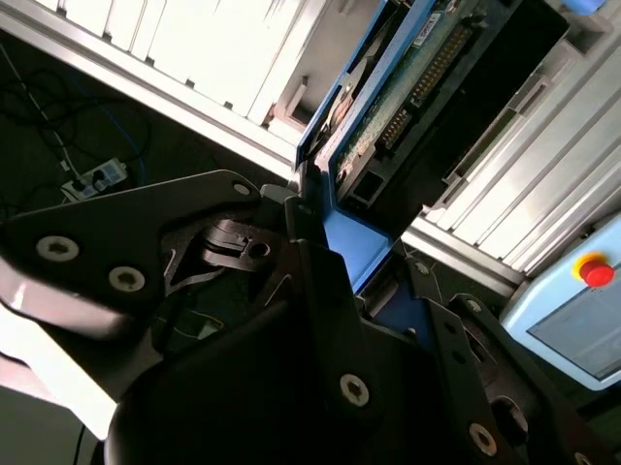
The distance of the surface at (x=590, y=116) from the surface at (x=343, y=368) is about 43 cm.
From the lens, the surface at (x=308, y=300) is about 8 cm away.
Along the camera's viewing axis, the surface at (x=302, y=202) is 12 cm out.
